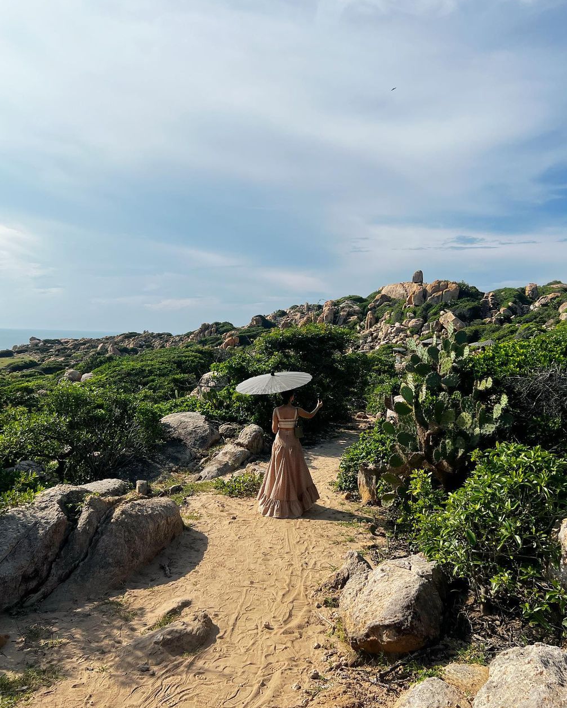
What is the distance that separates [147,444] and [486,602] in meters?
9.00

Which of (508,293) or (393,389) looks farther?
(508,293)

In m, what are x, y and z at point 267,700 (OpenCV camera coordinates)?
(-0.14, 2.97, 3.79)

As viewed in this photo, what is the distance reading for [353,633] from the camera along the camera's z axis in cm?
414

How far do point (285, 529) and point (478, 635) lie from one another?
3553mm

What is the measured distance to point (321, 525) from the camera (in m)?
7.12

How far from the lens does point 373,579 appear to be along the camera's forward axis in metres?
4.52

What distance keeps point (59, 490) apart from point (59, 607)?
5.76 feet

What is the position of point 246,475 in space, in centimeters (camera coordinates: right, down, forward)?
(-75, 250, 912)

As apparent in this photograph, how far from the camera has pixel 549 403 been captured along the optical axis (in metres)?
6.40

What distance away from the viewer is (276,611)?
506 centimetres

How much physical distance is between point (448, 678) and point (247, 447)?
8.18 m

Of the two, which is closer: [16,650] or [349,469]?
[16,650]

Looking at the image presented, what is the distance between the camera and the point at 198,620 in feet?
15.3

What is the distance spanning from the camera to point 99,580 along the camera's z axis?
221 inches

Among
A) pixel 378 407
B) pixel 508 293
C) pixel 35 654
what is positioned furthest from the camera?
pixel 508 293

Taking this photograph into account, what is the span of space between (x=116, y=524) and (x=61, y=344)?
253ft

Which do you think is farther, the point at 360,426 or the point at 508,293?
the point at 508,293

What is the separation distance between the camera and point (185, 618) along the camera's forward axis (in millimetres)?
4866

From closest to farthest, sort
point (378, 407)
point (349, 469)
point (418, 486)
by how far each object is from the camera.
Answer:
point (418, 486) < point (349, 469) < point (378, 407)

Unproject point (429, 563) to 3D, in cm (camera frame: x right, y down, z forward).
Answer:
(149, 214, 453)

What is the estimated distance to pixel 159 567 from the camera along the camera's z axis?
6120mm

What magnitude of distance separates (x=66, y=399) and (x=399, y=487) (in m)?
7.77
